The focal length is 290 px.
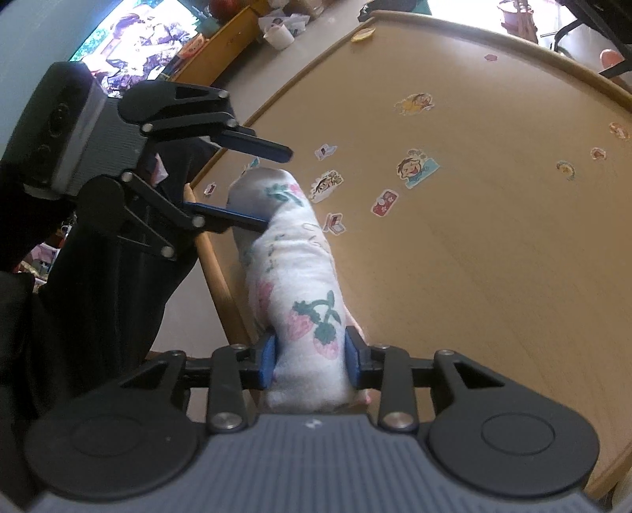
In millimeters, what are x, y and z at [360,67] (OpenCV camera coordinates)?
(54, -219, 271)

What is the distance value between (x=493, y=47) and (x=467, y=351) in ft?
0.91

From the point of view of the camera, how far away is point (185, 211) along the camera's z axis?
177 millimetres

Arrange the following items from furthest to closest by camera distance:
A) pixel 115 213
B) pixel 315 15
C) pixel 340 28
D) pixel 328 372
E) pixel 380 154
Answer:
pixel 315 15 > pixel 340 28 > pixel 380 154 > pixel 115 213 > pixel 328 372

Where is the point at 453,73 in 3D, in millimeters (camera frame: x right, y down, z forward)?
(127, -172, 201)

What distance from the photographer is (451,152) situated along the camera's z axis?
181 millimetres

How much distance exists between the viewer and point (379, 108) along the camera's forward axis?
233 millimetres

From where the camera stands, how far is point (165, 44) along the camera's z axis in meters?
1.70

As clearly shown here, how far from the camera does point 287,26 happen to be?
143.3 cm

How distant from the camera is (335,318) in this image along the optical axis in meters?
0.13

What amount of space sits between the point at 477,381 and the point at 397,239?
0.409 feet

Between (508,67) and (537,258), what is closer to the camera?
(537,258)

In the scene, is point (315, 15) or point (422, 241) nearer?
point (422, 241)

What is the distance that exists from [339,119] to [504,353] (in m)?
0.24

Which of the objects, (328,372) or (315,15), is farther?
(315,15)

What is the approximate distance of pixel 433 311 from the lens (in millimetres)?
157

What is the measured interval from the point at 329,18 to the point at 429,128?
1.94 metres

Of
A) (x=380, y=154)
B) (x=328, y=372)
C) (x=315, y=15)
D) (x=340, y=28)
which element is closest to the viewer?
(x=328, y=372)

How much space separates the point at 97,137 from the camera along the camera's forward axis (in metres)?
0.15

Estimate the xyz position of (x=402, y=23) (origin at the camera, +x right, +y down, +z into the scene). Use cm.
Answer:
(11.4, -30.4, 26.6)

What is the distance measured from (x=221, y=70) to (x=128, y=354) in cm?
209.2

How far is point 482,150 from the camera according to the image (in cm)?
16.9

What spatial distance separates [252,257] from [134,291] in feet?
0.77
